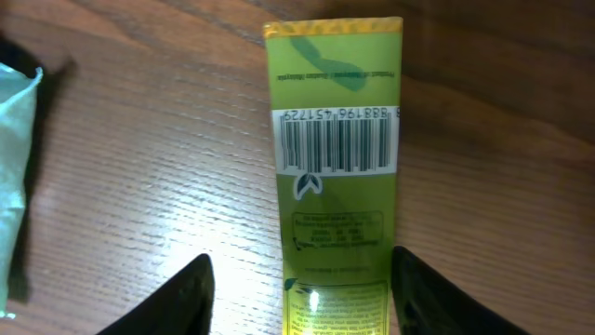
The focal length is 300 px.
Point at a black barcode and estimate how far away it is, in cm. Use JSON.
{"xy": [333, 144], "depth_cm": 8.3}
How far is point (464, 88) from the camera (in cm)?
13.8
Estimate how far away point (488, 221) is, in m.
0.149
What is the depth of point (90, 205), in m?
0.151
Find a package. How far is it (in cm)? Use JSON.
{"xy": [333, 56], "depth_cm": 7.9}
